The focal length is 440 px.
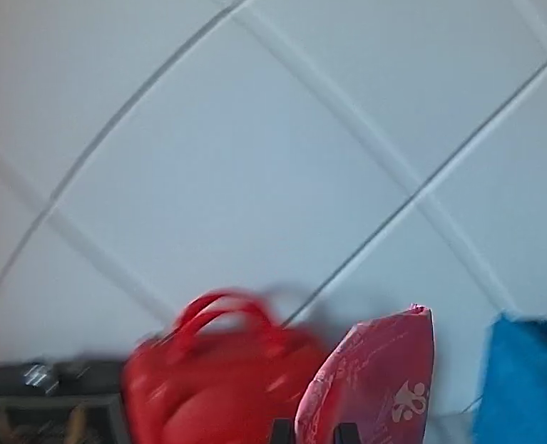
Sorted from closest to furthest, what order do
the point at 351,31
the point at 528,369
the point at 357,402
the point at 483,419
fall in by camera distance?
the point at 357,402 → the point at 528,369 → the point at 483,419 → the point at 351,31

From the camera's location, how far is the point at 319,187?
2.184 ft

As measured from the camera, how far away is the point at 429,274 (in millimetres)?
682

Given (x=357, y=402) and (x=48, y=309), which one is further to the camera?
(x=48, y=309)

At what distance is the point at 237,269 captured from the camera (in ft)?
2.236

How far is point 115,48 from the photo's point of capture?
2.040 ft

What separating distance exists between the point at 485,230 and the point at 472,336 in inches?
7.61

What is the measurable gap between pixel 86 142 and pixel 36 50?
0.197 meters

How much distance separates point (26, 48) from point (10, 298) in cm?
41.6

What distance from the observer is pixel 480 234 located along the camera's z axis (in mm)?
666

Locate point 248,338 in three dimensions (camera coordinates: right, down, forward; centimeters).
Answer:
(-3.6, 16.1, 59.5)

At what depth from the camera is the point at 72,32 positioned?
613mm

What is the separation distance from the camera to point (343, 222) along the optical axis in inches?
26.52

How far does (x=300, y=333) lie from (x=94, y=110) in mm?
463

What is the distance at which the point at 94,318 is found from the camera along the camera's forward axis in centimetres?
66.5

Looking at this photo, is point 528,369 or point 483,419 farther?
point 483,419

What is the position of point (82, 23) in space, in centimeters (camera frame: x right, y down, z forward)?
(-30.7, -33.6, 61.3)
